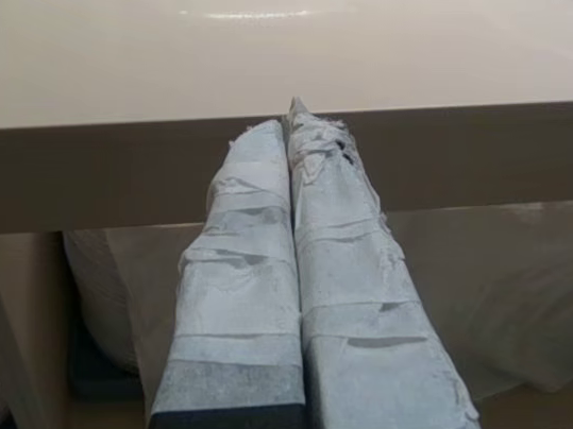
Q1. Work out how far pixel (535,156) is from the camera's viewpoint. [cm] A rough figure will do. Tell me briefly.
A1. Pixel (535,156) sits 47 cm from the camera.

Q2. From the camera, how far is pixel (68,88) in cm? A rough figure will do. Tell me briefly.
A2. Looking through the camera, pixel (68,88) is about 43 cm away.

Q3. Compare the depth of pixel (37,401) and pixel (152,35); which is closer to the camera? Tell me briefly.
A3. In the depth comparison of pixel (37,401) and pixel (152,35), the closer one is pixel (152,35).

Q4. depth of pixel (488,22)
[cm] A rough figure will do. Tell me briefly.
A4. Measured from the camera, pixel (488,22) is 51 cm away.

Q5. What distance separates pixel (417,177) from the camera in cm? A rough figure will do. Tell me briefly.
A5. Measured from the camera, pixel (417,177) is 47 cm away.

